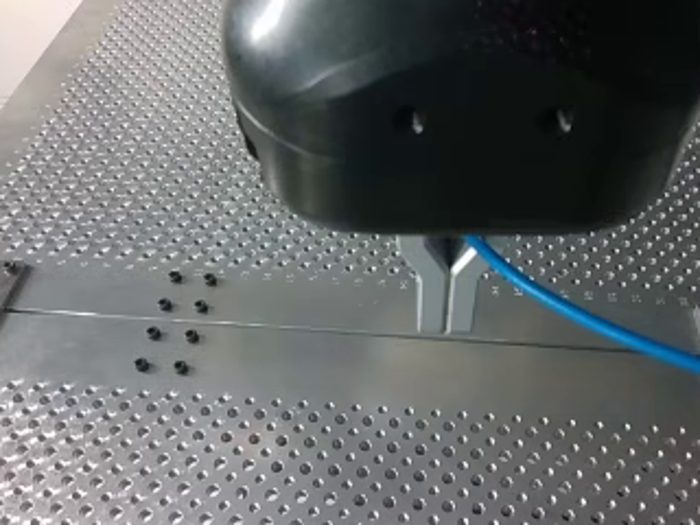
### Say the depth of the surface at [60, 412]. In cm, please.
About 50.2 cm.

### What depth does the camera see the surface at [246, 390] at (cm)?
50.9 cm.

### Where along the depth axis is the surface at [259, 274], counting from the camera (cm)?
It's about 58.8 cm away.

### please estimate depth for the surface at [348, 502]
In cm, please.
Looks like 44.6 cm.

